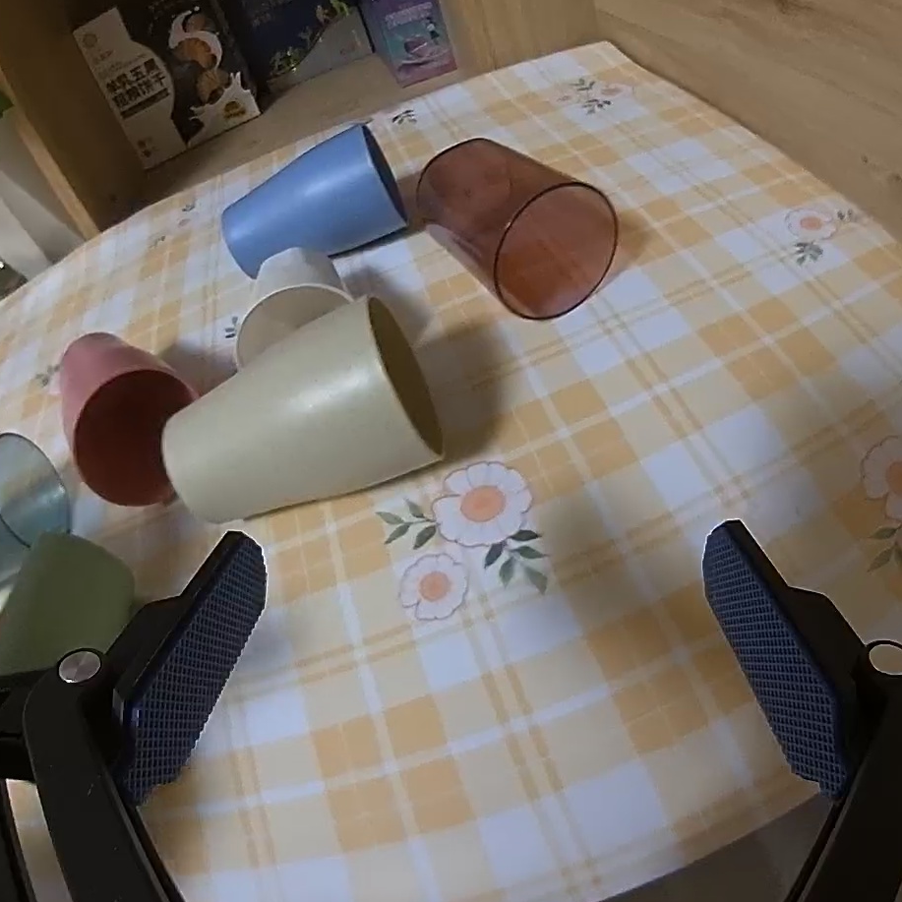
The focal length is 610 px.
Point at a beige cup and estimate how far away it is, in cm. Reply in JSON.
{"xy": [332, 412], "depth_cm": 21.0}
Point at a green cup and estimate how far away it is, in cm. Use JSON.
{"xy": [71, 598], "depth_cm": 19.4}
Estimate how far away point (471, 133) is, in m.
0.454
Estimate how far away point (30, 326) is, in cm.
44.8
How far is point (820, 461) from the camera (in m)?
0.214
